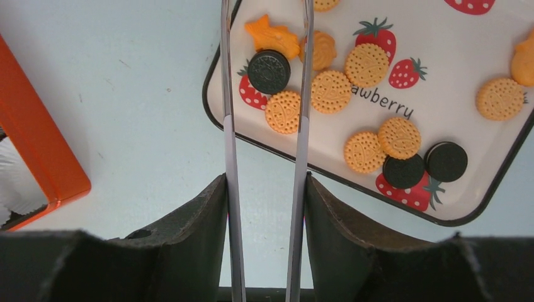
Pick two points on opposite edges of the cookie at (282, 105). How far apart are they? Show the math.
Physical size ~ 4.7 cm
Endpoints: (282, 90), (282, 133)
Size in the image = 133 - 90 = 43 px
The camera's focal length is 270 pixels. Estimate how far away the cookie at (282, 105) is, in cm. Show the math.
Depth = focal length * physical size / size in the image = 270 * 4.7 / 43 = 29.5 cm
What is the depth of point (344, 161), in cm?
32.0
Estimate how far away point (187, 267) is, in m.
0.071
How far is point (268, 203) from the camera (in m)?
0.333
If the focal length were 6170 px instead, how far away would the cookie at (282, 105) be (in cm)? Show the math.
Depth = focal length * physical size / size in the image = 6170 * 4.7 / 43 = 674.4 cm
